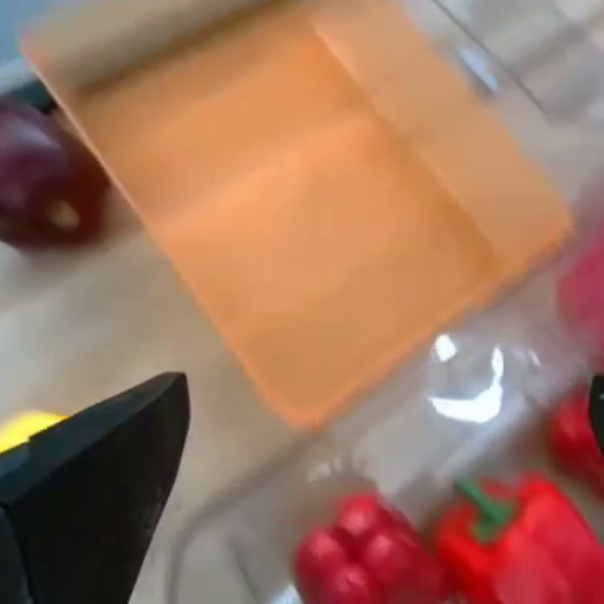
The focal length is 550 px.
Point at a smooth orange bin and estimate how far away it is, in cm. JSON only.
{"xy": [336, 192], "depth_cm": 34.4}
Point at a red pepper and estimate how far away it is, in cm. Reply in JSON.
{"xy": [519, 551], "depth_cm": 22.6}
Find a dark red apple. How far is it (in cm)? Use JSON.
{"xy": [27, 170], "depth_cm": 25.9}
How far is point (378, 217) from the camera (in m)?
0.342
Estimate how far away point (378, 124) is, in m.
0.361
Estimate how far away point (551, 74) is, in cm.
39.3
